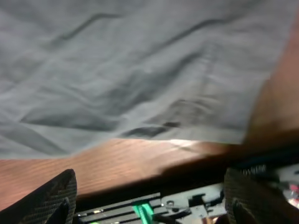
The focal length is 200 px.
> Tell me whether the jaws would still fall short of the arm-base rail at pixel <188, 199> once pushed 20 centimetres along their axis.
No.
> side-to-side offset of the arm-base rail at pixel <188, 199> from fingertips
I'd say 0.046 metres to the right.
